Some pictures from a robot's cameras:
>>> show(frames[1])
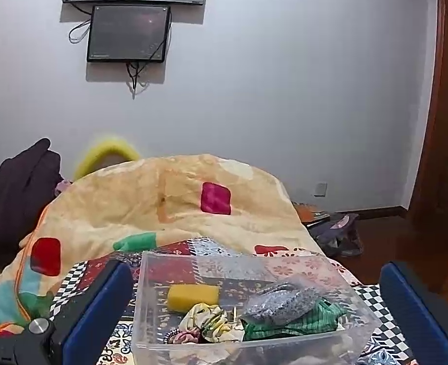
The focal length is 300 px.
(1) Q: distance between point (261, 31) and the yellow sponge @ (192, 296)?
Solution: 1.51 meters.
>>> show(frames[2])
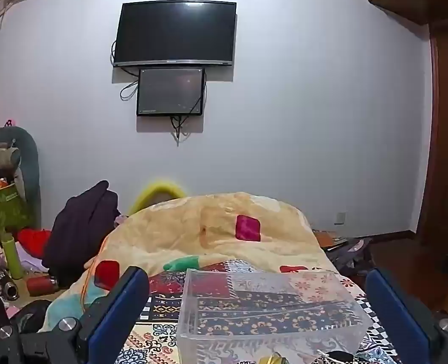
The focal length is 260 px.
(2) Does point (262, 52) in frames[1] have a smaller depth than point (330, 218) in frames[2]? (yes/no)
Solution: Yes.
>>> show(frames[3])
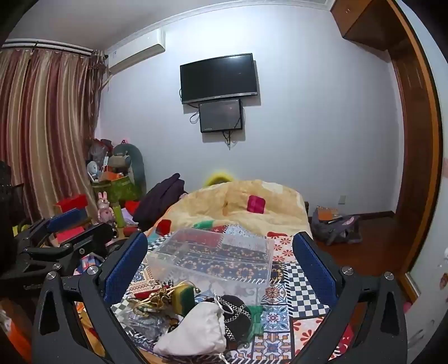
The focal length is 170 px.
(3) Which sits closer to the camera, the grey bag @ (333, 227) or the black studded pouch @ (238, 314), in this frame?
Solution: The black studded pouch.
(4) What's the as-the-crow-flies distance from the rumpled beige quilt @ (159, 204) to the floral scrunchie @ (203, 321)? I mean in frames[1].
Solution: 0.49 meters.
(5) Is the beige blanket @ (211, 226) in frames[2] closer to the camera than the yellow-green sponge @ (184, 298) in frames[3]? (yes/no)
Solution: No.
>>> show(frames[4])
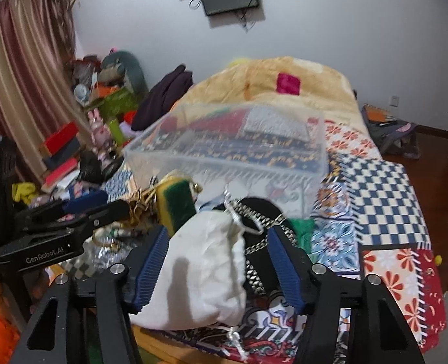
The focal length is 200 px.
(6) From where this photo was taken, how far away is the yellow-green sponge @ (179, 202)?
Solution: 0.20 meters.
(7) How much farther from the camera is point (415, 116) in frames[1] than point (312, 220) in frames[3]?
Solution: 0.52 meters.
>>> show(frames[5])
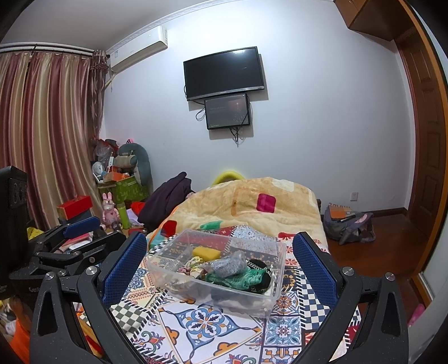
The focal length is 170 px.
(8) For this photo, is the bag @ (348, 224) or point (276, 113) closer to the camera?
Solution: The bag @ (348, 224).
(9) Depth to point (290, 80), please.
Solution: 1.30 meters.
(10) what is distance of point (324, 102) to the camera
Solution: 1.27 meters.
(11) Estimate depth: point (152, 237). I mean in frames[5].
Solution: 0.72 meters.
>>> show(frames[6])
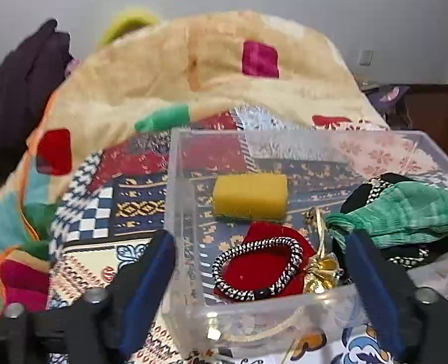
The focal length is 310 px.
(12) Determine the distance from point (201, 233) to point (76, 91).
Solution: 0.51 meters.
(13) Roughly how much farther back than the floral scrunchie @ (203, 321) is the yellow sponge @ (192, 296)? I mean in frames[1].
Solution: 0.06 meters.
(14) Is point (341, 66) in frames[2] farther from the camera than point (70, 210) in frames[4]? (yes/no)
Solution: Yes.
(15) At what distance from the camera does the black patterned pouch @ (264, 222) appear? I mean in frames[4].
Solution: 0.17 meters.
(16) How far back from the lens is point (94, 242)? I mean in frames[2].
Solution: 0.77 meters.
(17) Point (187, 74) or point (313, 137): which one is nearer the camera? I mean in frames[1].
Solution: Point (187, 74).
